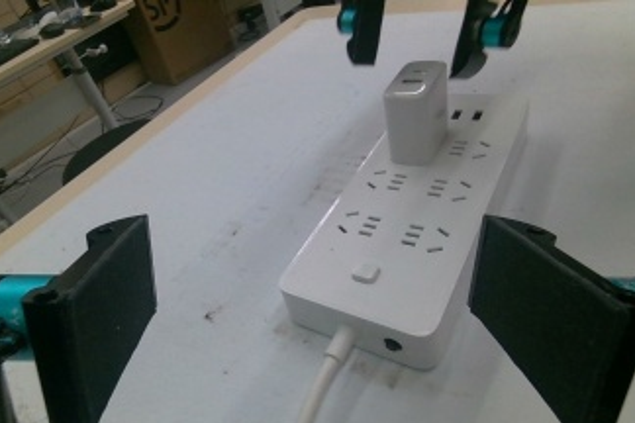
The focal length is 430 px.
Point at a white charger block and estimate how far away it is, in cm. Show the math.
Pixel: (416, 91)
Edges: (415, 63), (415, 163)
Apparent size = 163 - 63 = 100 px
Real size ≈ 6.3 cm
Depth = focal length × real size / apparent size = 430 × 6.3 / 100 = 27.1 cm
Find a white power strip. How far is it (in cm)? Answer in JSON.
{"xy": [377, 279], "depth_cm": 21.9}
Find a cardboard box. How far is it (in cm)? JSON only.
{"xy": [177, 28], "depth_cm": 241.9}
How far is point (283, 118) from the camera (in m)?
0.44
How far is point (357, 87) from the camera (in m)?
0.44
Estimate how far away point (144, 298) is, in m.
0.10
